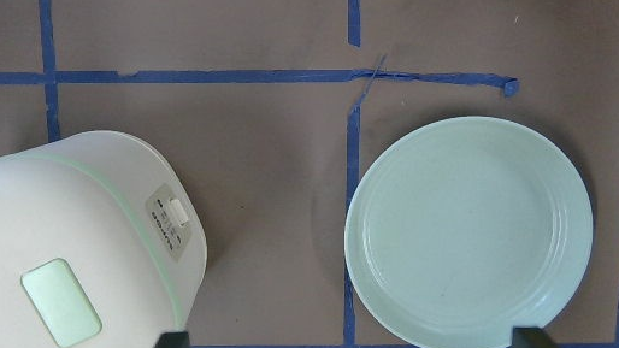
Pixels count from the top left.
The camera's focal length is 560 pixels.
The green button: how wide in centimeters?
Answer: 2.6 centimeters
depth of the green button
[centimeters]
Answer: 28.2 centimeters
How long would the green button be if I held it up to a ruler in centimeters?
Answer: 4.4 centimeters
